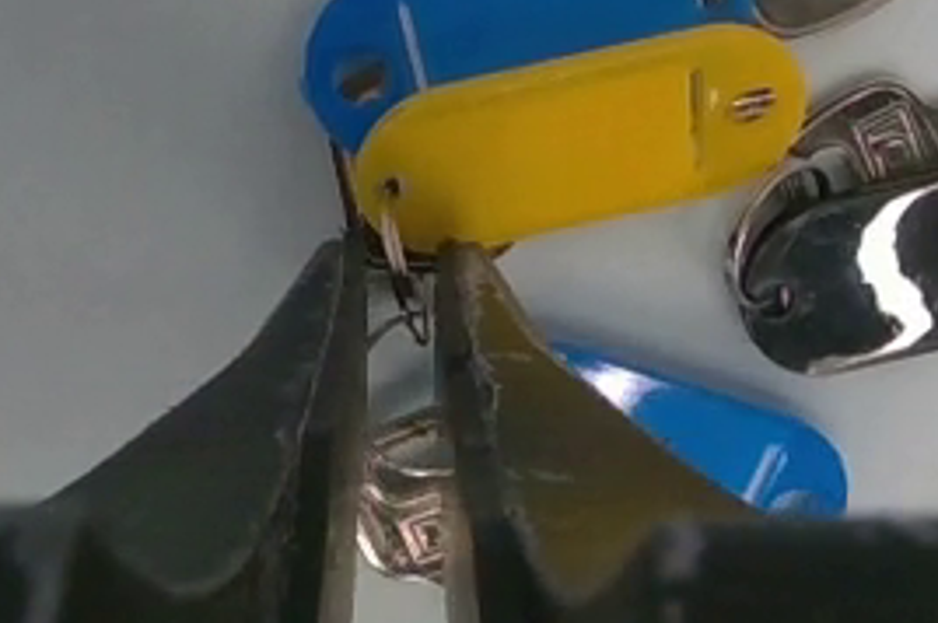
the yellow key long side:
5 cm
